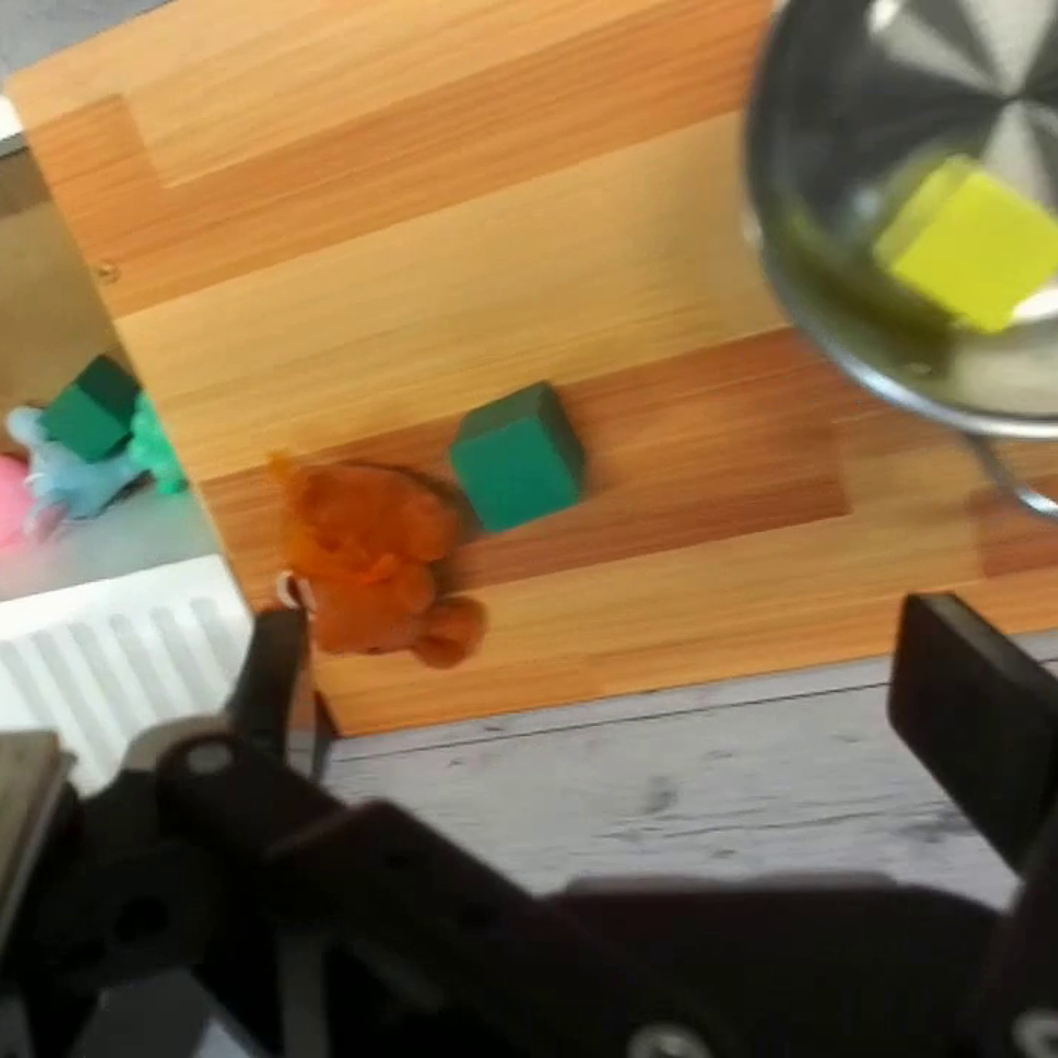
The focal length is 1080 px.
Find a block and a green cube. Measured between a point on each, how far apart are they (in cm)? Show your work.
Block: pixel (979, 244), depth ≈ 24.2 cm
Green cube: pixel (519, 454), depth ≈ 29.6 cm
Gap across the image ≈ 10.8 cm
Depth gap = 29.6 - 24.2 = 5.4 cm
Distance = √(gap across the image² + depth gap²) = √(10.8² + 5.4²) = 12.1 cm
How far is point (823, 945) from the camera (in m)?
0.089
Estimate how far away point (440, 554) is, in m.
0.327
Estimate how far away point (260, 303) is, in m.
0.326
